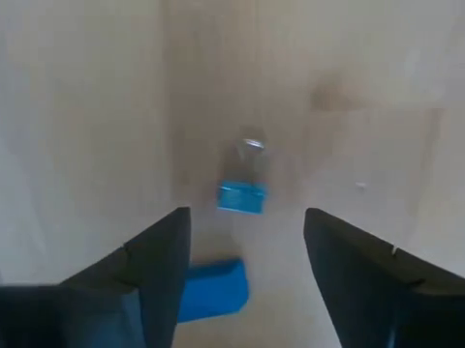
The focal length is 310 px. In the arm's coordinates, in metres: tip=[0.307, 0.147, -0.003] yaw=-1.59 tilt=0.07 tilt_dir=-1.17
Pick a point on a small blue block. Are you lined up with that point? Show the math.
Small blue block: pixel (241, 196)
Where the gripper would land: (249, 217)
Gap right in the image ≈ -0.003 m
Gap up in the image ≈ 0.009 m
Image right, in the arm's axes = (cos(yaw), sin(yaw)) = (cos(-1.59), sin(-1.59)) = (-0.019, -1.000)
Image up, in the arm's axes = (-sin(yaw), cos(yaw)) = (1.000, -0.019)
Move = gap right × image right + gap up × image up = -0.003 × (-0.019, -1.000) + 0.009 × (1.000, -0.019) = (0.009, 0.003) m
Goal = tip + move = (0.307, 0.147) + (0.009, 0.003) = (0.316, 0.150) m
Distance to move = √(0.009² + 0.003²) = 0.009 m
Lined up (within 0.02 m)? 0.009 < 0.02, so yes
